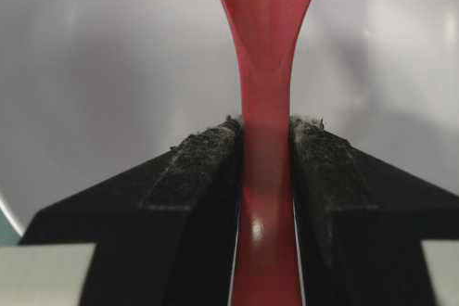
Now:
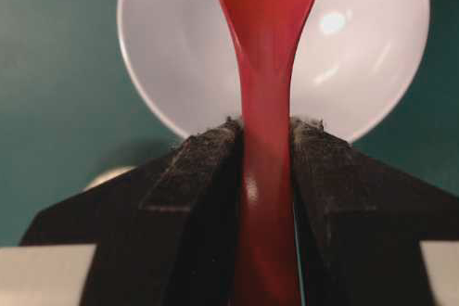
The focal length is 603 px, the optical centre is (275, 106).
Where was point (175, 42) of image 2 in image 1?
[88, 131]
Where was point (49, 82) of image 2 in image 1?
out of view
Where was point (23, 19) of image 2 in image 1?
out of view
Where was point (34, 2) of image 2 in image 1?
out of view
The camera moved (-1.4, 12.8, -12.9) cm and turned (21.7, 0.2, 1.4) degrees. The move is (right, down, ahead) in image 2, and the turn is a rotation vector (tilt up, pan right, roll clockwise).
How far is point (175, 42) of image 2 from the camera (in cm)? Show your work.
Match in image 1: (88, 131)
Lens distortion: small
Without the rotation = (88, 131) rotated by (-21.7, -0.2, -1.4) degrees = (71, 381)
Parallax in y = 381 - 42 = 339 px
Pixels from centre = 381 - 106 = 275 px
Depth = (focal length * move down - pixels from centre * move ahead) / parallax = (603 * 12.8 - 275 * (-12.9)) / 339 = (7718.4 - (-3547.5)) / 339 = 11265.9 / 339 = 33.2 cm
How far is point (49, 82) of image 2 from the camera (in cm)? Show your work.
Match in image 1: out of view, so can't triangulate
Depth by eye ~ 36.4 cm
